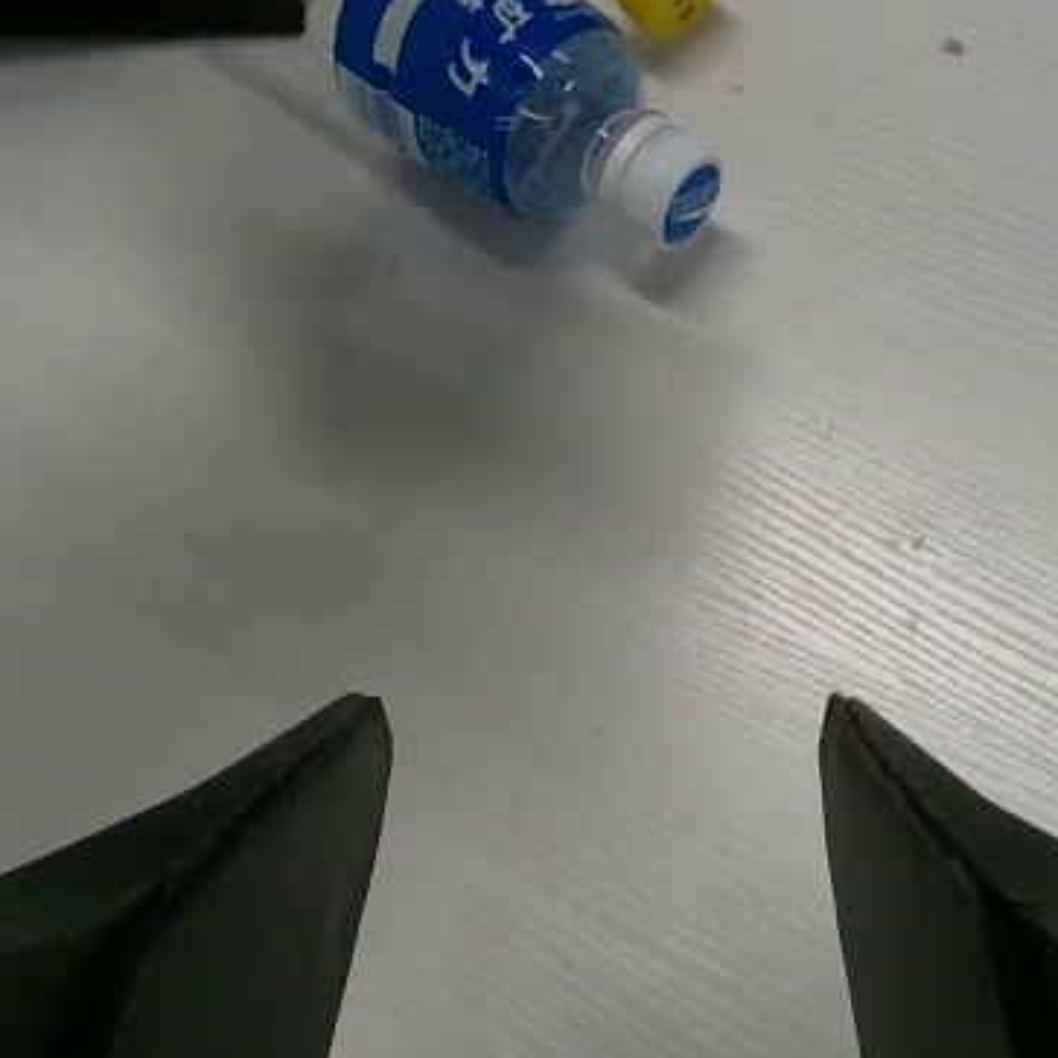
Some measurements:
If a caption for this image read 'the white cap seen at (660, 179) is on the right, the bottle seen at (464, 56) is on the left', would the caption contain an error? Answer: no
If I put my fingers on the left side of the white cap seen at (660, 179), from the camera's view, are they between the white cap seen at (660, 179) and the bottle seen at (464, 56)? Answer: yes
